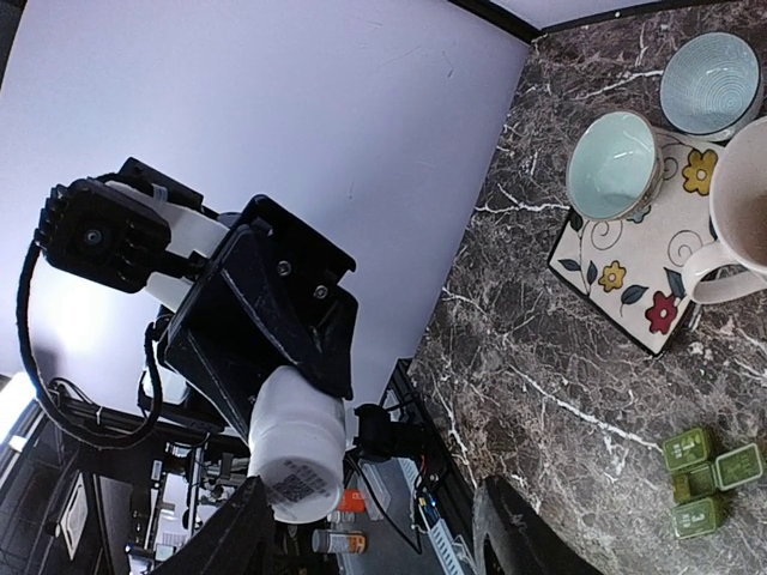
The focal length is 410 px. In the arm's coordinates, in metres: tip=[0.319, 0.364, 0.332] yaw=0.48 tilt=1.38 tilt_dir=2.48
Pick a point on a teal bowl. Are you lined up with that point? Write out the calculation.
Teal bowl: at (614, 168)
Going straight down, the gripper lands at: (757, 460)
Offset right in the picture ≈ 0.004 m
Offset up in the picture ≈ 0.309 m
Picture right, in the arm's axes = (cos(yaw), sin(yaw)) = (cos(0.48), sin(0.48)) = (0.887, 0.462)
Picture up, in the arm's axes = (-sin(yaw), cos(yaw)) = (-0.462, 0.887)
Move = offset right × picture right + offset up × picture up = 0.004 × (0.887, 0.462) + 0.309 × (-0.462, 0.887) = (-0.139, 0.276) m
New position = tip + move = (0.319, 0.364) + (-0.139, 0.276) = (0.180, 0.640) m
Length of the move = √((-0.139)² + 0.276²) = 0.309 m
Lined up (within 0.02 m)? 0.309 ≥ 0.02, so no
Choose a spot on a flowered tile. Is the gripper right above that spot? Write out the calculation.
Flowered tile: at (624, 264)
Going straight down, the gripper lands at: (757, 460)
Offset right in the picture ≈ -0.052 m
Offset up in the picture ≈ 0.232 m
Picture right, in the arm's axes = (cos(yaw), sin(yaw)) = (cos(0.48), sin(0.48)) = (0.887, 0.462)
Picture up, in the arm's axes = (-sin(yaw), cos(yaw)) = (-0.462, 0.887)
Move = offset right × picture right + offset up × picture up = -0.052 × (0.887, 0.462) + 0.232 × (-0.462, 0.887) = (-0.153, 0.182) m
New position = tip + move = (0.319, 0.364) + (-0.153, 0.182) = (0.166, 0.546) m
Length of the move = √((-0.153)² + 0.182²) = 0.238 m
Lined up (within 0.02 m)? 0.238 ≥ 0.02, so no
